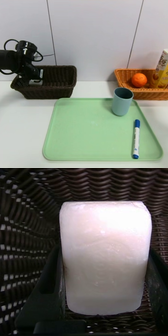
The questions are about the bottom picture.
1. Quick check: width of the white block at (104, 256)? Use inches.
2.4 inches
